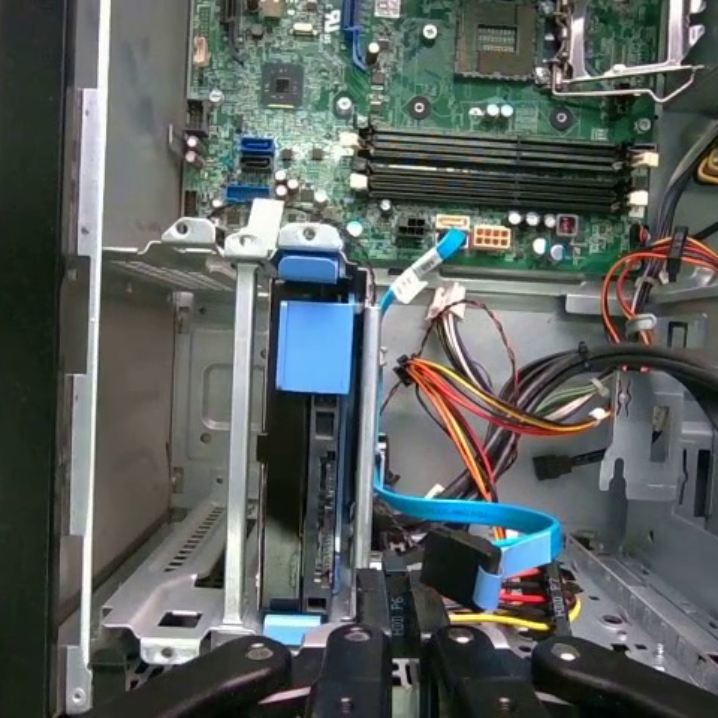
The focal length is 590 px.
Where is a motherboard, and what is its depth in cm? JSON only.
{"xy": [403, 120], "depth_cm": 30.6}
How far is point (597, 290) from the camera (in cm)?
32.0
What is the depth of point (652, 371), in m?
0.273
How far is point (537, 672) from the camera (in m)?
0.104
